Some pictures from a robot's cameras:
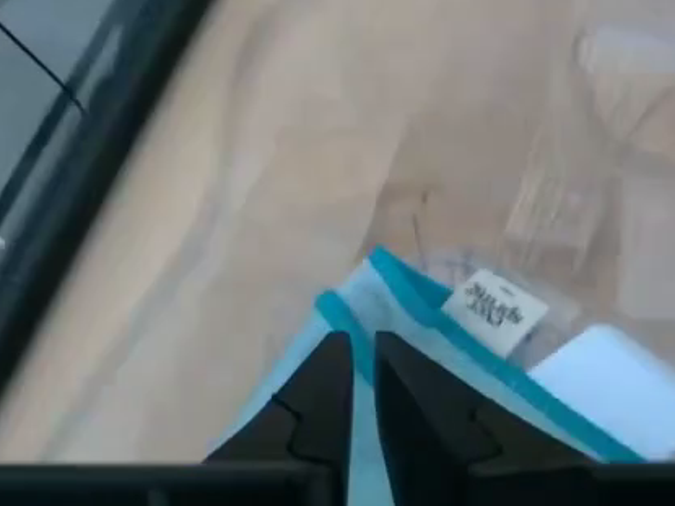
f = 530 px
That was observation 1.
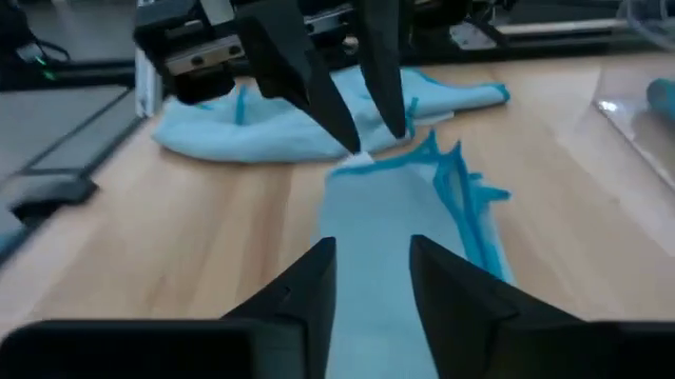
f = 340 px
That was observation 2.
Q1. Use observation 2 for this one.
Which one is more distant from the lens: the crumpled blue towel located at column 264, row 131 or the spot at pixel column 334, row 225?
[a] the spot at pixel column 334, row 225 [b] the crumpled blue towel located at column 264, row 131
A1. [b]

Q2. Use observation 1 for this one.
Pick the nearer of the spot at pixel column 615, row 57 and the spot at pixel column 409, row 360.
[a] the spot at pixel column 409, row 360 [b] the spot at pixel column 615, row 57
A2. [a]

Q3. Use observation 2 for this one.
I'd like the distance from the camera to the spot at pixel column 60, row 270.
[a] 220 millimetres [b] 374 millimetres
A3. [a]

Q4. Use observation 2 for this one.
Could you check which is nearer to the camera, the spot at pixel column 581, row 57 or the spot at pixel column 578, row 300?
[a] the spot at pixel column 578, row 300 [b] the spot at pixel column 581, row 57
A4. [a]

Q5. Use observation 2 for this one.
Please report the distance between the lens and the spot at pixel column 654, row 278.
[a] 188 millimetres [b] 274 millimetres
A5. [a]

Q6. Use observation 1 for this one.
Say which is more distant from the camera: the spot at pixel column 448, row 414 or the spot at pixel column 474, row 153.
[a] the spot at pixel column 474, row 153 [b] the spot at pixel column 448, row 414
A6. [a]

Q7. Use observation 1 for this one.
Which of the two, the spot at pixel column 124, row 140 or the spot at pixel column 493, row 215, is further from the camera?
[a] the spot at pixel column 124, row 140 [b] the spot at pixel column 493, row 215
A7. [a]

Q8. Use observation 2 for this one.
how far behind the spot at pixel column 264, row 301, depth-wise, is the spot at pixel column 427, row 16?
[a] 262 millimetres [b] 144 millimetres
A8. [b]

